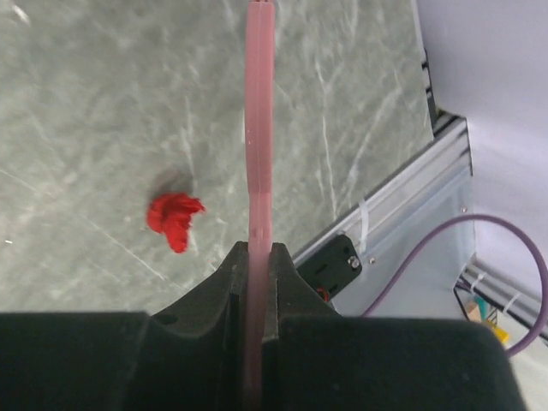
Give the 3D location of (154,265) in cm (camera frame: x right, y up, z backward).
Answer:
(-9.8, -4.9, -30.3)

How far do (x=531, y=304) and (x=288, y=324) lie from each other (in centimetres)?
62.7

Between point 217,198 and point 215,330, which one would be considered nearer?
point 215,330

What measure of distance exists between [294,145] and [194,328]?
267 mm

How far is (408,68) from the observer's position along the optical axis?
0.348 m

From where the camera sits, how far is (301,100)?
30.5 cm

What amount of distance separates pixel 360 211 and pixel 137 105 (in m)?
0.252

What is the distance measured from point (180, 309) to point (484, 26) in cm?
35.0

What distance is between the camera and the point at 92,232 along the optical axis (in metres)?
0.265

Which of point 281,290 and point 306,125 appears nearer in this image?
point 281,290

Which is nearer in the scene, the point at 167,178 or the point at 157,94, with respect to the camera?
the point at 157,94

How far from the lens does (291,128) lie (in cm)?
31.2

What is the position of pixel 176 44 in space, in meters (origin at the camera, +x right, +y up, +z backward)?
(-0.063, 0.105, -0.239)

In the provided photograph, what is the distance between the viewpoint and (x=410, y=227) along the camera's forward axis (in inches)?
18.04

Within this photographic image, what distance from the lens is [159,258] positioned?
30.2 cm

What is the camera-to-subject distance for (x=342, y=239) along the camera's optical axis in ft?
1.308

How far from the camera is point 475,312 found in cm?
64.0
